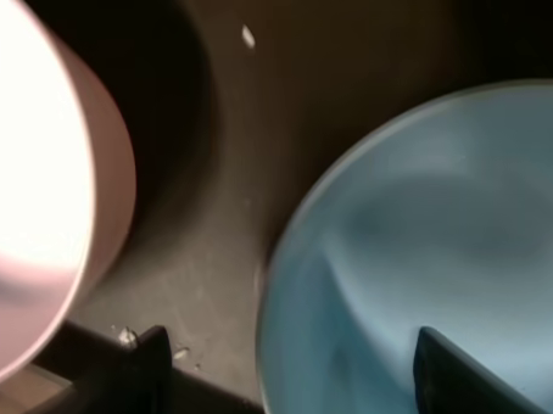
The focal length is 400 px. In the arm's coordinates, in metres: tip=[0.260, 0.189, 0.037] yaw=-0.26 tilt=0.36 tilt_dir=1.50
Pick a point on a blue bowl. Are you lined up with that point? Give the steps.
Blue bowl: pixel (451, 244)
Going straight down, the gripper lands at: (287, 356)
Offset right in the picture ≈ 0.051 m
Offset up in the picture ≈ 0.024 m
Picture right, in the arm's axes = (cos(yaw), sin(yaw)) = (cos(-0.26), sin(-0.26)) = (0.966, -0.257)
Picture up, in the arm's axes = (-sin(yaw), cos(yaw)) = (0.257, 0.966)
Move = offset right × picture right + offset up × picture up = 0.051 × (0.966, -0.257) + 0.024 × (0.257, 0.966) = (0.055, 0.010) m
Target = tip + move = (0.260, 0.189) + (0.055, 0.010) = (0.315, 0.199) m
Length of the move = √(0.055² + 0.010²) = 0.056 m
Lined up (within 0.02 m)? 0.056 ≥ 0.02, so no
